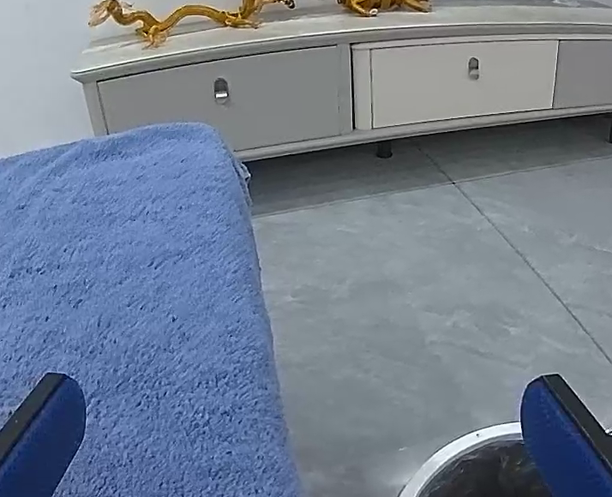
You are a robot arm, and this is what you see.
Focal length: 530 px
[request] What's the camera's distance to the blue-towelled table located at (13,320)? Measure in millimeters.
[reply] 296 mm
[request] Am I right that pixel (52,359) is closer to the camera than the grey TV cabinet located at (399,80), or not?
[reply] yes
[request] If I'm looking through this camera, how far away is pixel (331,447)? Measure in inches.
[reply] 29.2 in
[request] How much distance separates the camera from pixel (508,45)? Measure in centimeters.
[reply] 123.6 cm
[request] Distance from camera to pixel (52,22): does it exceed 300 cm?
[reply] no
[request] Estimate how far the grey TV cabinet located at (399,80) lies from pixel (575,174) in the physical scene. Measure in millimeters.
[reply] 581 mm
